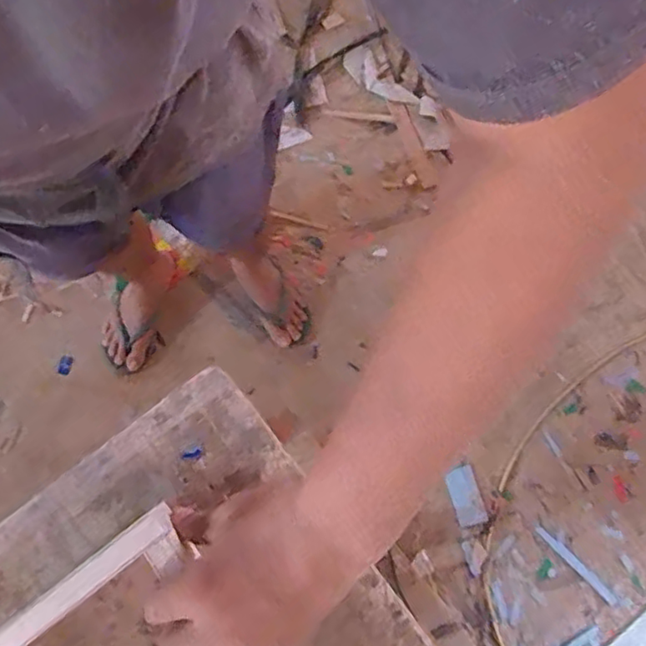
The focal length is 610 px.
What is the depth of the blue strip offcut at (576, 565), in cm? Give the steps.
Endpoints: (537, 525), (616, 604)
Actual size ≈ 23.0 cm
Apparent size = √((616 - 537)² + (604 - 525)²) = 112 px
Depth = focal length · actual size / apparent size = 610 · 23.0 / 112 = 125.3 cm
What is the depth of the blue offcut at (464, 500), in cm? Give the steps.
Endpoints: (456, 466), (475, 526)
Actual size ≈ 13.2 cm
Apparent size = √((475 - 456)² + (526 - 466)²) = 63 px
Depth = focal length · actual size / apparent size = 610 · 13.2 / 63 = 127.8 cm
